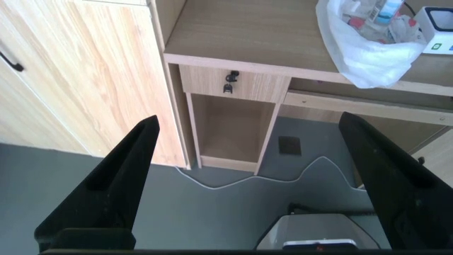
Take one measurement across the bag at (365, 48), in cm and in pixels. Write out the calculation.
Physical span ≈ 21.4 cm
Opposite edges: (320, 32), (410, 65)
Span in the image = √((410 − 320)² + (65 − 32)²) = 96 px
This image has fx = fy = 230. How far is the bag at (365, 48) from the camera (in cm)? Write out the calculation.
Depth = focal length × physical span / span in the image = 230 × 21.4 / 96 = 51.3 cm
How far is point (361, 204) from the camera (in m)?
1.093
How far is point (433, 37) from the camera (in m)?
0.574
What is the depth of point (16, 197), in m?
1.056
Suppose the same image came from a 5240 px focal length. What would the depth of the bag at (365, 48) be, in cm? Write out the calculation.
Depth = focal length × physical span / span in the image = 5240 × 21.4 / 96 = 1168.1 cm
